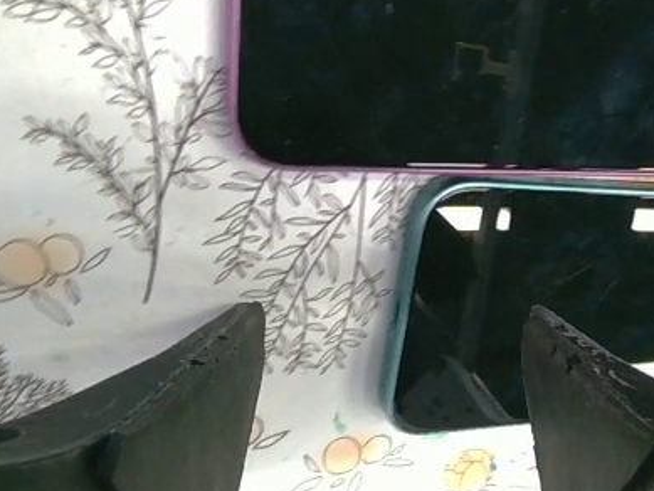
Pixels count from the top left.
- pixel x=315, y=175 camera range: 14.5 cm
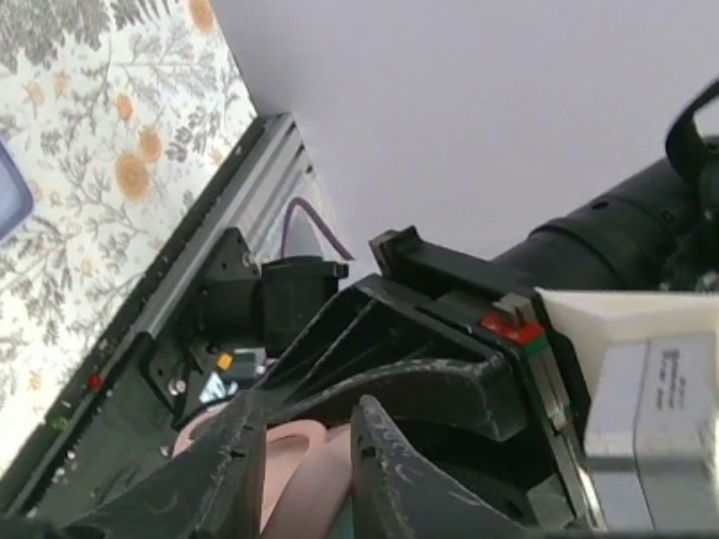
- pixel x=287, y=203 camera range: 81.3 cm
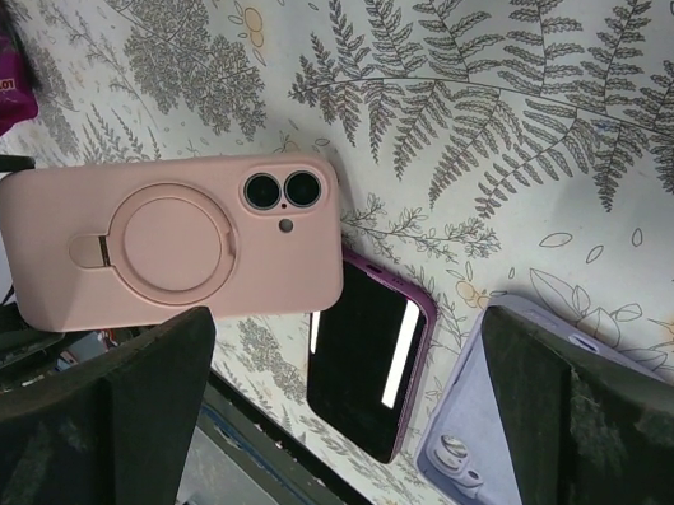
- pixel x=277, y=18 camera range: 20.9 cm
